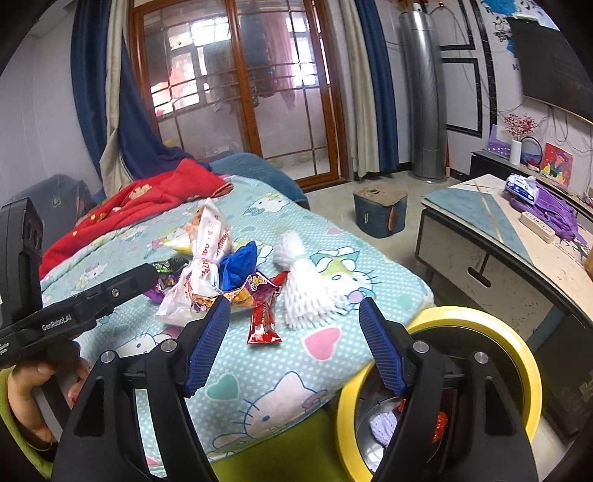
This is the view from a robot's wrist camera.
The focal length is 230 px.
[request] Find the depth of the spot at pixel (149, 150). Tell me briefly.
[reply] Along the camera's viewing axis, the spot at pixel (149, 150) is 1251mm out.
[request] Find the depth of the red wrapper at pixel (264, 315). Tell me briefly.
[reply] Along the camera's viewing axis, the red wrapper at pixel (264, 315) is 205mm out.
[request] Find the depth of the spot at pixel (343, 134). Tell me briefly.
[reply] Along the camera's viewing axis, the spot at pixel (343, 134) is 1971mm out.
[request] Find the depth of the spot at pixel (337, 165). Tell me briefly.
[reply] Along the camera's viewing axis, the spot at pixel (337, 165) is 2186mm out.
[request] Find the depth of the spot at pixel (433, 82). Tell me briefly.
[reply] Along the camera's viewing axis, the spot at pixel (433, 82) is 1403mm out.
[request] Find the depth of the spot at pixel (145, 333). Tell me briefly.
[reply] Along the camera's viewing axis, the spot at pixel (145, 333) is 219mm out.
